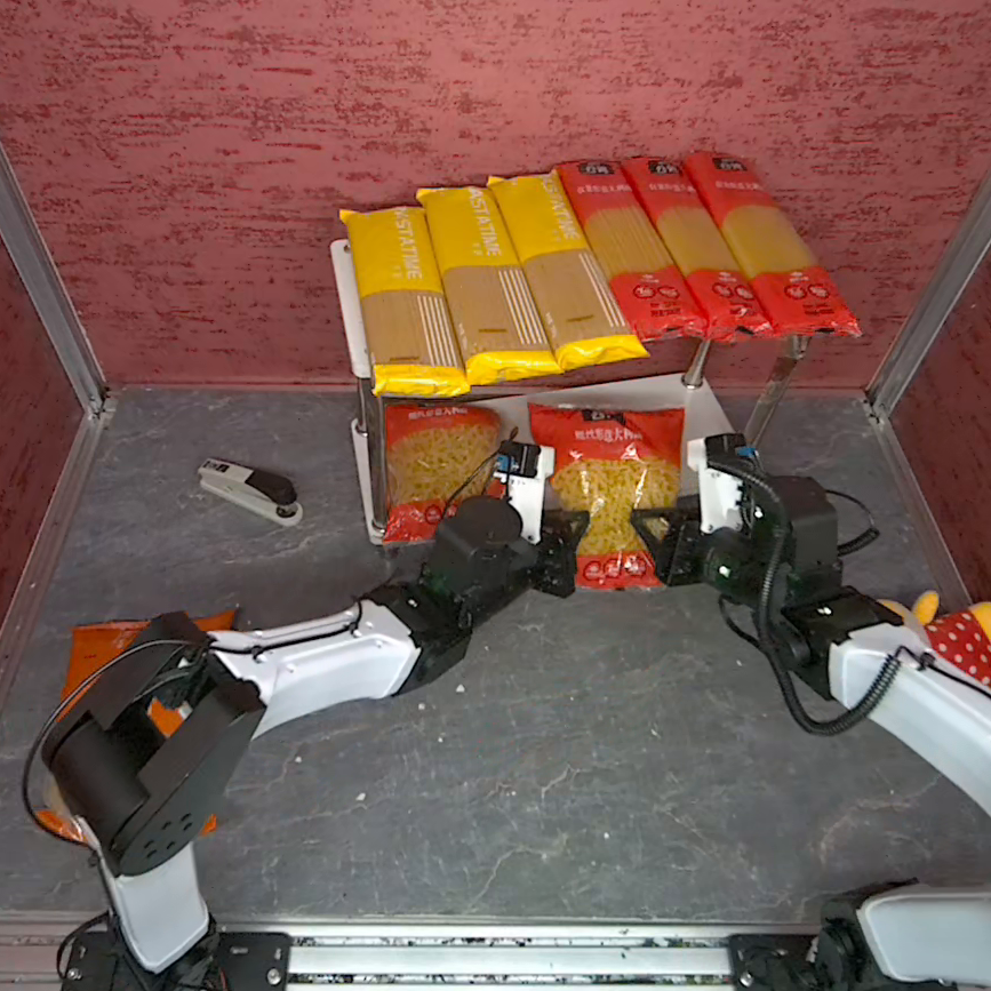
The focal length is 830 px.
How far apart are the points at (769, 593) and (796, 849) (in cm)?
33.8
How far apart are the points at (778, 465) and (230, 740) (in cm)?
91.7
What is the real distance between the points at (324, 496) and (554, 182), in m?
0.494
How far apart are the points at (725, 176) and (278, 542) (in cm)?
69.0
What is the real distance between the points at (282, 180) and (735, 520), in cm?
64.9
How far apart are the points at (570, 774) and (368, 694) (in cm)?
35.2
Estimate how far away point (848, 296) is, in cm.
113.2
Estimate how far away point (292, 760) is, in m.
0.887
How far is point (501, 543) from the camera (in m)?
0.662
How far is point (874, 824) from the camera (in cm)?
85.6
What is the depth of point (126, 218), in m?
1.044
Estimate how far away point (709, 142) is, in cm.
95.4
